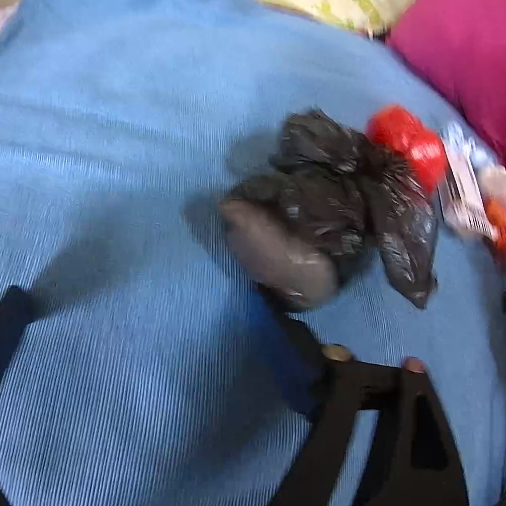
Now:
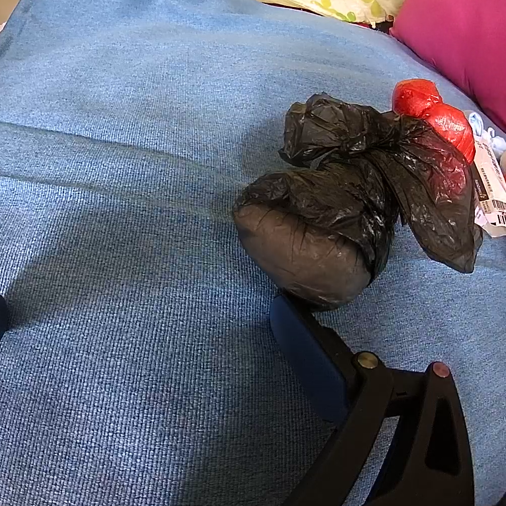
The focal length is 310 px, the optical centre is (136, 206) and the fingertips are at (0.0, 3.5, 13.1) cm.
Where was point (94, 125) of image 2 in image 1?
[109, 109]
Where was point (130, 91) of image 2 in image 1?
[140, 80]
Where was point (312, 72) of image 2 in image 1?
[308, 77]
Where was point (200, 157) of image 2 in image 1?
[203, 147]
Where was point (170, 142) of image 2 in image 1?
[177, 131]
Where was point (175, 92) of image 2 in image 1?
[182, 85]
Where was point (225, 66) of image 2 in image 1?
[227, 64]
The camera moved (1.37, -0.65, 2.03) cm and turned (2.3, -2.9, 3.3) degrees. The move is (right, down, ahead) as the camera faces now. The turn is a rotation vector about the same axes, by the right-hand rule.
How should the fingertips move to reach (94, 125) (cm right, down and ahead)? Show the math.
In image 1: (109, 109)
Lens distortion: small
Corrected for the turn = (109, 109) rotated by (-2.3, 2.9, -3.3) degrees = (120, 124)
Disparity in x = 120 - 94 = 26 px
Pixels from centre = 120 - 136 = -16 px
Depth = (focal length × move right - pixels from centre × move ahead) / disparity = (310 × 1.37 - (-16) × 2.03) / 26 = (424.7 - (-32.48)) / 26 = 457.18 / 26 = 17.6 cm
Right of the camera ≈ -2.5 cm
Down from the camera ≈ -4.8 cm
From the fingertips = (right, down, depth) - fingertips = (-2.5, -4.8, 17.6) - (0.0, 3.5, 13.1) = (-2.5, -8.3, 4.5) cm
Would the fingertips close on that exact spot? no
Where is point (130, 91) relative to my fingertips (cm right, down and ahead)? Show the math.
In image 1: (140, 80)
Lens distortion: small
Corrected for the turn = (140, 80) rotated by (-2.3, 2.9, -3.3) degrees = (149, 94)
Disparity in x = 149 - 130 = 19 px
Pixels from centre = 149 - 136 = 13 px
Depth = (focal length × move right - pixels from centre × move ahead) / disparity = (310 × 1.37 - 13 × 2.03) / 19 = (424.7 - 26.39) / 19 = 398.31 / 19 = 21.0 cm
Right of the camera ≈ -0.5 cm
Down from the camera ≈ -8.2 cm
From the fingertips = (right, down, depth) - fingertips = (-0.5, -8.2, 21.0) - (0.0, 3.5, 13.1) = (-0.5, -11.7, 7.9) cm
Would the fingertips close on that exact spot? no
